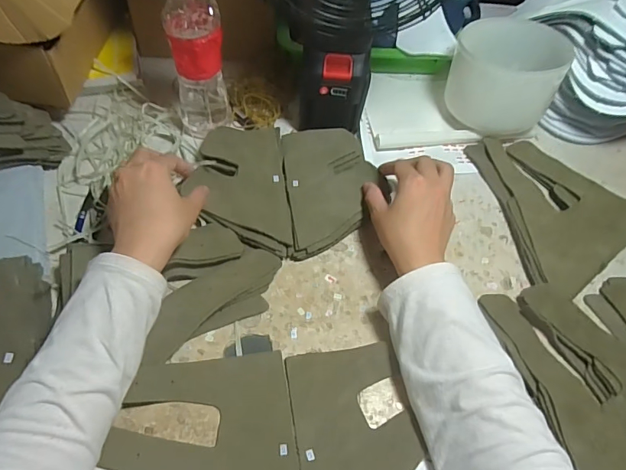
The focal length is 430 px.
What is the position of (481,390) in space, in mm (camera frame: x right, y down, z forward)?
(124, 115, 316)

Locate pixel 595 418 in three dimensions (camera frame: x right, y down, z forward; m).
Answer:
(0.234, 0.152, 0.356)

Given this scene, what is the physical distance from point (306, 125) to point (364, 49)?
105 millimetres

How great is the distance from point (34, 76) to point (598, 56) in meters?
0.606

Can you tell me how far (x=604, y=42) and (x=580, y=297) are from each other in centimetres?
27.9

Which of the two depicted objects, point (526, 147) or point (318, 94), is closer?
point (318, 94)

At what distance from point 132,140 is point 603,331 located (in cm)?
52.2

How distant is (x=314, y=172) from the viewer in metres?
0.479

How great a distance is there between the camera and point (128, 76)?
1.722ft

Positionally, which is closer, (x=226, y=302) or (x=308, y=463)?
(x=308, y=463)

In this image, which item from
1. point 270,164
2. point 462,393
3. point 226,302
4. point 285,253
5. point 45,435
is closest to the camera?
point 45,435

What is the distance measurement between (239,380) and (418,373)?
0.149 meters

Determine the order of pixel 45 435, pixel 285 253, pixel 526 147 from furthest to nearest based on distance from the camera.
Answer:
pixel 526 147 > pixel 285 253 > pixel 45 435

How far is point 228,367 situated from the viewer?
0.366m

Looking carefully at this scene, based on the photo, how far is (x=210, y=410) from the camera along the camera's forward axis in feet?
1.140

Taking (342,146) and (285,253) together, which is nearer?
(285,253)

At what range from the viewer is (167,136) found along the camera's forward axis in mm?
517

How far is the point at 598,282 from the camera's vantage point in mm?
445

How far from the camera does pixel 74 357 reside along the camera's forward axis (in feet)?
0.954

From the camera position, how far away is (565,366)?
0.386m

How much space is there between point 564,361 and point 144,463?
0.368 m

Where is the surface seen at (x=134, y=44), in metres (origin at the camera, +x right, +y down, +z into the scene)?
(-0.233, -0.247, 0.571)

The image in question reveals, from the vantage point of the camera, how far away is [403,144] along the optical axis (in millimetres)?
534
